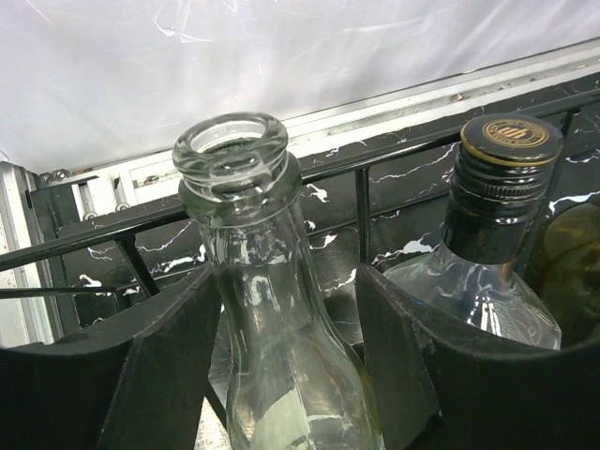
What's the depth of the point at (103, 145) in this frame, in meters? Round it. 0.33
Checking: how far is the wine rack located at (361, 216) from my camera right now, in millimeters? 142
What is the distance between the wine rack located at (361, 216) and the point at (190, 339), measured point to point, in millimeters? 76
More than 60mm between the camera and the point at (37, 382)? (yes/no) no
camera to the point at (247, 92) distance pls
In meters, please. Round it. 0.31
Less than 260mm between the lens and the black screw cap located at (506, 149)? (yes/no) yes
